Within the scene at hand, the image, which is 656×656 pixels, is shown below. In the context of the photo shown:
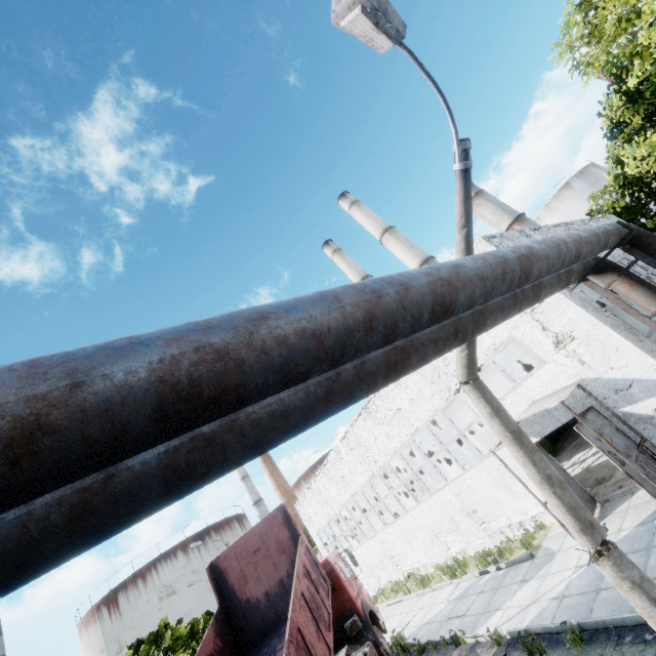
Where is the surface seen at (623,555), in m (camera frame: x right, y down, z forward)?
(4.51, 3.46, 5.00)

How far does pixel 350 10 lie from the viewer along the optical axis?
3.51 m

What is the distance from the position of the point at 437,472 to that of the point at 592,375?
7924 mm

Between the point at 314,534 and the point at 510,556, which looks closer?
the point at 510,556

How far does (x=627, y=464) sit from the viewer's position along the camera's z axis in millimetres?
8469

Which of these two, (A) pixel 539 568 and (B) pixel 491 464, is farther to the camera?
(B) pixel 491 464

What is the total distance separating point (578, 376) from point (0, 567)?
39.3 feet

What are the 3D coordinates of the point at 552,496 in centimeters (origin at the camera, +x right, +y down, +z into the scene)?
(364, 273, 530)

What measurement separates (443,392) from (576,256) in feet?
29.1

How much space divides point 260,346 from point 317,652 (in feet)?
26.3

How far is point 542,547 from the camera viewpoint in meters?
10.4

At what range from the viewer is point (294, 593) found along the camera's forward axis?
7.38 metres

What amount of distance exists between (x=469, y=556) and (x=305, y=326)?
643 inches

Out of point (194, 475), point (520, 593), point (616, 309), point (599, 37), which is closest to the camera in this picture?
point (194, 475)

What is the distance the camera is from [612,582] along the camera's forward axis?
494 cm

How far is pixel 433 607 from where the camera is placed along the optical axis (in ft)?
41.7

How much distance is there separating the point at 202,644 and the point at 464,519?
1083cm

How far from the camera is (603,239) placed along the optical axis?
20.8ft

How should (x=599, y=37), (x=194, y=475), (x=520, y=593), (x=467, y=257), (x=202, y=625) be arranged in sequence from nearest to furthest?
(x=194, y=475) < (x=467, y=257) < (x=599, y=37) < (x=520, y=593) < (x=202, y=625)

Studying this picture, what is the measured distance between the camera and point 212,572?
1042 centimetres

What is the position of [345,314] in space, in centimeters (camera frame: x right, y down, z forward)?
(12, -9, 223)

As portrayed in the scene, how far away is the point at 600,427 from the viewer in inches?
357
